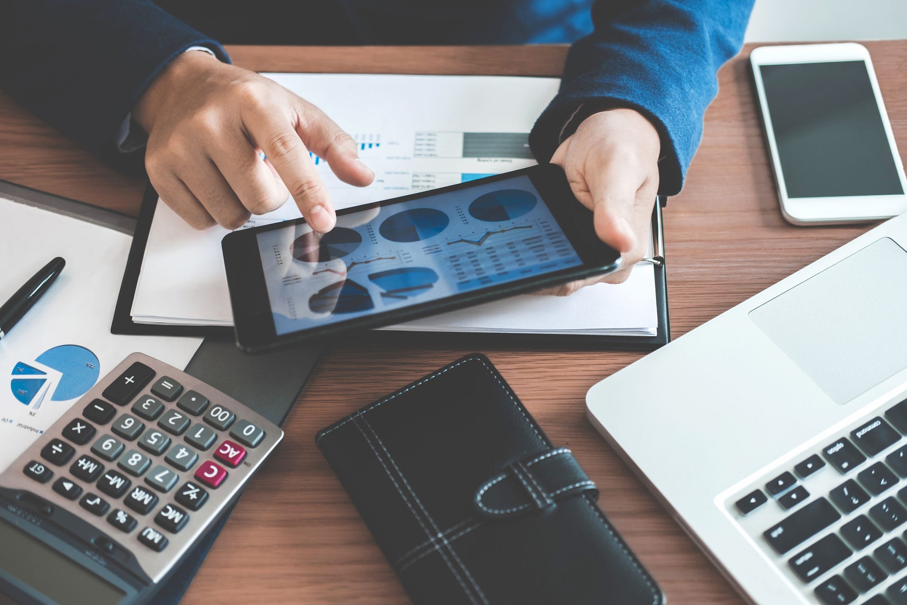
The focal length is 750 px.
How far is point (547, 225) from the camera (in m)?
0.325
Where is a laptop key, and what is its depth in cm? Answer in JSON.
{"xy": [801, 525], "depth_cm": 27.4}
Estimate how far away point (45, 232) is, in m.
0.361
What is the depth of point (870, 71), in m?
0.404
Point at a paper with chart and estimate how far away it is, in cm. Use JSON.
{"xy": [400, 164], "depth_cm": 38.4}
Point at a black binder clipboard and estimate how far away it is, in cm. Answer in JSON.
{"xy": [397, 334], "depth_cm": 33.3}
